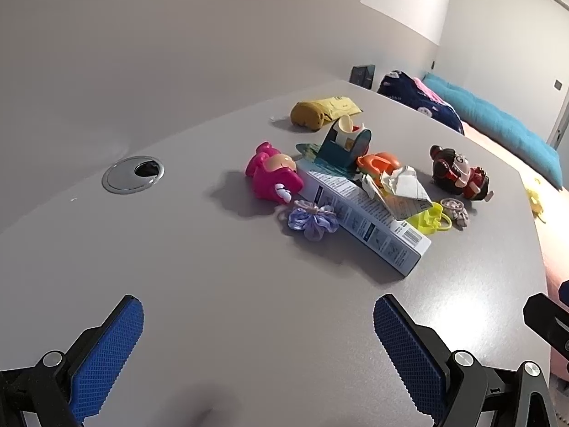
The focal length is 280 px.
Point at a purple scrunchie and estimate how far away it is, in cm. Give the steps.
Location: (311, 220)
Edge pixels: (287, 215), (338, 227)
Apparent span = sqrt((338 - 287)**2 + (227 - 215)**2) = 52 px
Real span ~ 4.4 cm
Depth = focal length * real span / apparent span = 280 * 4.4 / 52 = 23.7 cm
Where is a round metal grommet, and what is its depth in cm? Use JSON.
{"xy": [133, 173], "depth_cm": 26.5}
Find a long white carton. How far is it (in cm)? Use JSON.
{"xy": [364, 214], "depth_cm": 21.9}
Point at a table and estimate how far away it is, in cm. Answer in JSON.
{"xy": [177, 292], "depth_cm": 18.1}
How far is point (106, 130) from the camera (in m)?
0.250
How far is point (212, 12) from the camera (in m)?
0.257
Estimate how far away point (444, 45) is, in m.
2.018
